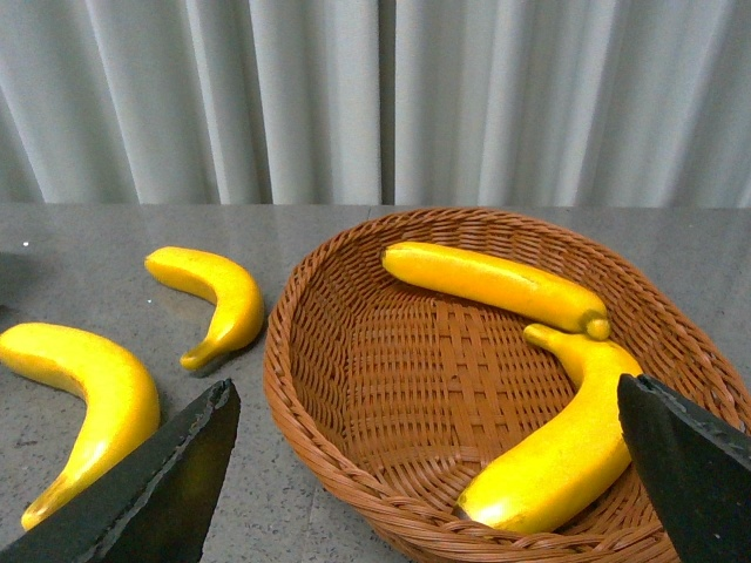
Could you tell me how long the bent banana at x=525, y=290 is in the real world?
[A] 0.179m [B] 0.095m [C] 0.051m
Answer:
[A] 0.179m
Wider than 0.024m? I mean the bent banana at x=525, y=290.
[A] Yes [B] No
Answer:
[A] Yes
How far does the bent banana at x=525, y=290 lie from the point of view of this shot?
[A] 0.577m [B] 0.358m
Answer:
[B] 0.358m
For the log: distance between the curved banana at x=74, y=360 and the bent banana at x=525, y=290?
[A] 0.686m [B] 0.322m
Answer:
[B] 0.322m
